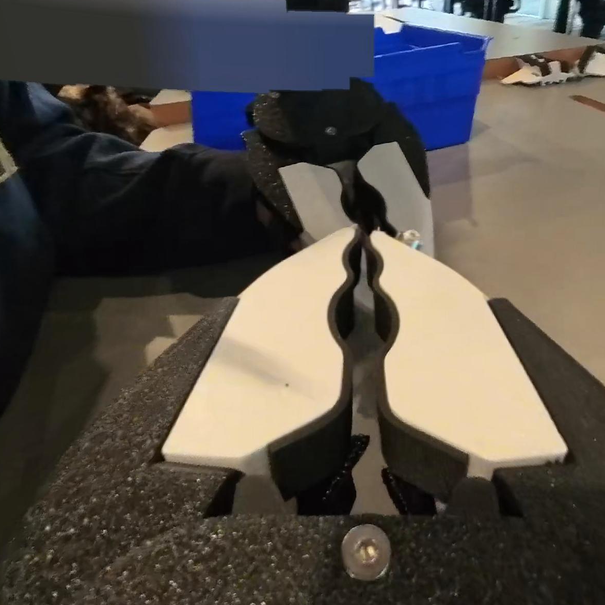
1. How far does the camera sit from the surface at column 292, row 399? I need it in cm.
7.4 centimeters
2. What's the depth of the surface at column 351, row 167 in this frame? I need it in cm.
22.5 centimeters
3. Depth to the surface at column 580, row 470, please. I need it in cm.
5.8 centimeters
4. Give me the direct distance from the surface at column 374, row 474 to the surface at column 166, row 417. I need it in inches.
4.9 inches
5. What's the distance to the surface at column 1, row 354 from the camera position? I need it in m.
0.239 meters
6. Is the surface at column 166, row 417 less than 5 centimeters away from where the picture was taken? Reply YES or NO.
NO
